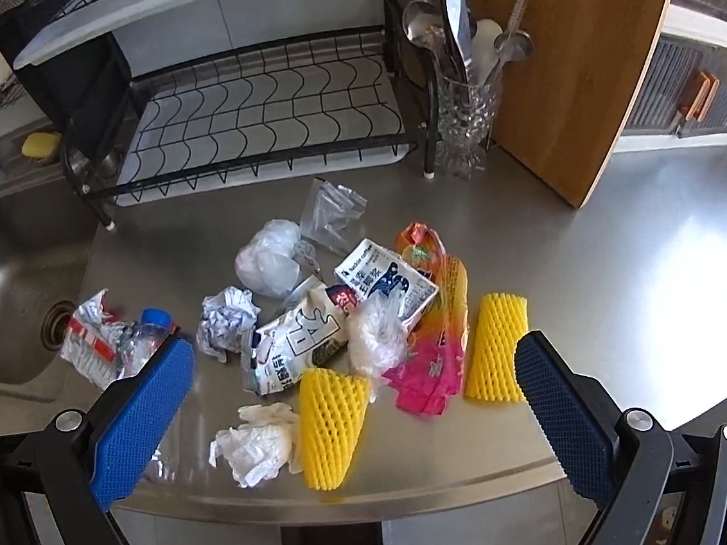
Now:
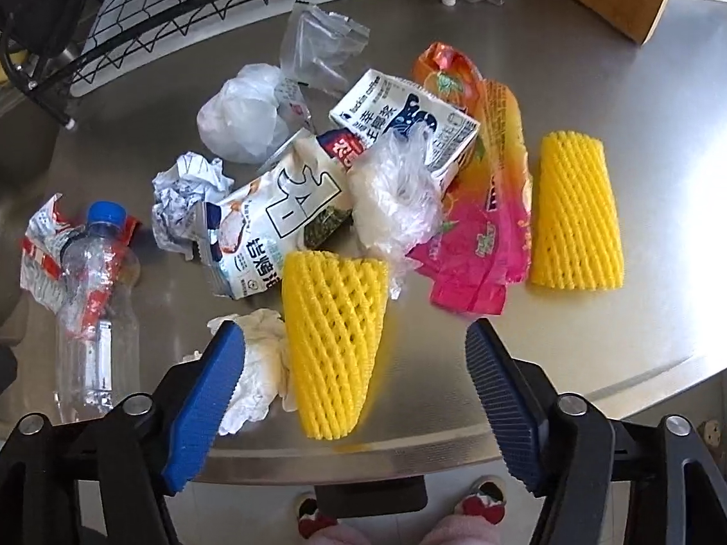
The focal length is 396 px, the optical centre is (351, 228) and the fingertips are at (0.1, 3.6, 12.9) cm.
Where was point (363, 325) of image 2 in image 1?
[352, 417]
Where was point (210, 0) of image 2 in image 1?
[248, 162]
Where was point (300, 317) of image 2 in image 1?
[311, 410]
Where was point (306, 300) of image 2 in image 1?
[315, 399]
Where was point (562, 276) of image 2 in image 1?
[486, 392]
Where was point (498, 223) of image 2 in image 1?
[444, 356]
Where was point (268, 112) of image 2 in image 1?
[292, 267]
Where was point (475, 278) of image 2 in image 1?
[426, 391]
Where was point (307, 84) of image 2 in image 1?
[318, 242]
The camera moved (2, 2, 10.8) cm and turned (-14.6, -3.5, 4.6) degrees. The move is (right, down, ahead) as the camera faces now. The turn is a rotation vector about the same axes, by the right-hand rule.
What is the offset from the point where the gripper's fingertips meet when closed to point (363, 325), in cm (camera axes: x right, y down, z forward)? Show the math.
Same point in image 1: (352, 417)
Lens distortion: too large to triangulate
Depth ~ 17.6 cm
Right of the camera = (x - centre x) * depth / focal length = (363 - 351) * 17.6 / 396 = 0.5 cm
Down from the camera = (y - centre y) * depth / focal length = (325 - 228) * 17.6 / 396 = 4.3 cm
Offset = (right, down, depth) - fingertips = (0.5, 4.3, 17.6) - (0.1, 3.6, 12.9) = (0.4, 0.7, 4.7) cm
Would the fingertips close on that exact spot? no
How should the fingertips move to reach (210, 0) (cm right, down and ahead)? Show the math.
Same point in image 1: (248, 162)
Lens distortion: too large to triangulate
Depth ~ 24.7 cm
Right of the camera ~ -10.5 cm
Down from the camera ~ -17.1 cm
Offset = (right, down, depth) - fingertips = (-10.5, -17.1, 24.7) - (0.1, 3.6, 12.9) = (-10.6, -20.7, 11.8) cm
Would the fingertips close on that exact spot? no
